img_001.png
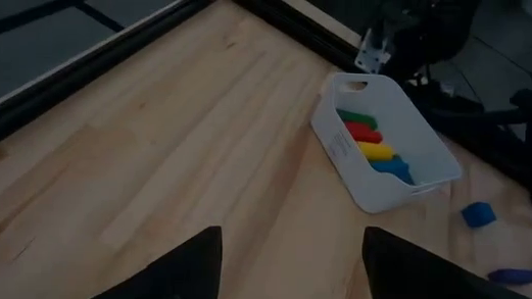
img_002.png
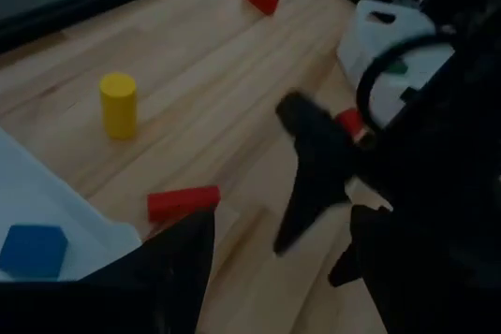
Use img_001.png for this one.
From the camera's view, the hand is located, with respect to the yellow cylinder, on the left.
